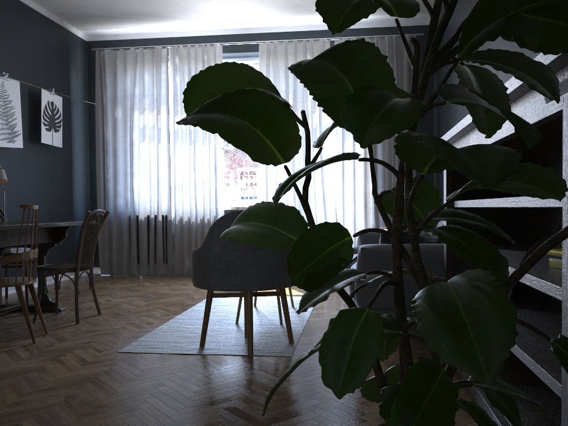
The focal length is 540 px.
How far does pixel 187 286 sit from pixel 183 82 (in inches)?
99.2

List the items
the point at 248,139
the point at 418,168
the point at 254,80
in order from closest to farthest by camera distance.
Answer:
the point at 418,168, the point at 248,139, the point at 254,80

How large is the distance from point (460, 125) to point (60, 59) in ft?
17.9

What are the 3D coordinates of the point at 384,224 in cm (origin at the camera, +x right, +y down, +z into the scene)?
(117, 14, 628)

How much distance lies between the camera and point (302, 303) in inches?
36.5

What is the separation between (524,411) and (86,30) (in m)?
6.48

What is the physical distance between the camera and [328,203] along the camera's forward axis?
629 cm

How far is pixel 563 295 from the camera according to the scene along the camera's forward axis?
48.3 inches

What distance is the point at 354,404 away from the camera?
223 centimetres

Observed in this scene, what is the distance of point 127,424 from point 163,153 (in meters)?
4.94

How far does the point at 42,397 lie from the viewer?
236 centimetres

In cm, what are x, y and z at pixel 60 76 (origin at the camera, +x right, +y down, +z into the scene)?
(-258, -157, 632)

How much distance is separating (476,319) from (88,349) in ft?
9.71

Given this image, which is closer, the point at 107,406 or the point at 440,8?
the point at 440,8

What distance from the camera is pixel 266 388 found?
244 cm

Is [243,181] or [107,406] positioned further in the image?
[243,181]

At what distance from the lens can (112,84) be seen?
6700mm

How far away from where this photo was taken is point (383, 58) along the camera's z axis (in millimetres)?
840

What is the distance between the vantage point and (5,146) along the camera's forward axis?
17.0 ft

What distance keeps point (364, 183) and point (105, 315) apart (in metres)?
3.33

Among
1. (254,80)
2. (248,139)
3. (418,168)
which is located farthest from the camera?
(254,80)

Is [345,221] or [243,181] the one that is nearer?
[345,221]

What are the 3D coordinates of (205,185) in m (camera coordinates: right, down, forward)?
(-0.94, -0.33, 6.51)
